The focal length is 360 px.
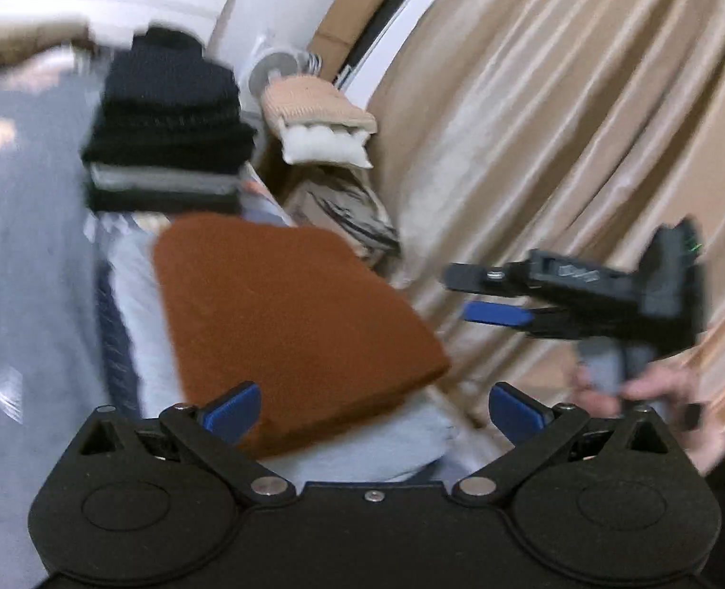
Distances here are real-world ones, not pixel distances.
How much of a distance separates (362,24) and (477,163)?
98.5 cm

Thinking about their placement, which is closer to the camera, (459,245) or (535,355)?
(535,355)

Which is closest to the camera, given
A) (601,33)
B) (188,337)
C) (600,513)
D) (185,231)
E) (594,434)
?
(600,513)

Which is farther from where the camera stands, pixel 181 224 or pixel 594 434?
pixel 181 224

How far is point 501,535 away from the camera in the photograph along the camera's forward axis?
0.153 ft

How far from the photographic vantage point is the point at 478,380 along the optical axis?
107.8cm

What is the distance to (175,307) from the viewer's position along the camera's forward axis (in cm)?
22.1

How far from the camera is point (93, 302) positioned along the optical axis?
31.0cm

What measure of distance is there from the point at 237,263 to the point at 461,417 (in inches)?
40.30

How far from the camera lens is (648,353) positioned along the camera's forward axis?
0.583 feet

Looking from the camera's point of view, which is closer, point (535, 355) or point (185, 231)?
point (185, 231)

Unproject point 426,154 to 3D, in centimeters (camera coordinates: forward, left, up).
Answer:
(113.5, -21.4, 47.7)

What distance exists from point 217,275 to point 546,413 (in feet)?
0.760

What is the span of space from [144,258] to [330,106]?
125.4 centimetres

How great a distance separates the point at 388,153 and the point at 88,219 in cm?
113.1

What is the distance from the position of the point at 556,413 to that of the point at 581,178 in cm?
90.0

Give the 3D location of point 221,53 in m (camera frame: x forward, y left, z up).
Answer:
(1.364, 0.708, 1.191)

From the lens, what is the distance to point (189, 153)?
446mm

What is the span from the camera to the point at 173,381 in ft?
0.653

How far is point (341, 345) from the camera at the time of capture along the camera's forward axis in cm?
24.6

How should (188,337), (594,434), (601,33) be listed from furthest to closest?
(601,33), (188,337), (594,434)

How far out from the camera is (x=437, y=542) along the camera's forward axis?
47 millimetres

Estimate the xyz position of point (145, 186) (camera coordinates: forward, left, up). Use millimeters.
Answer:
(430, 317, 157)
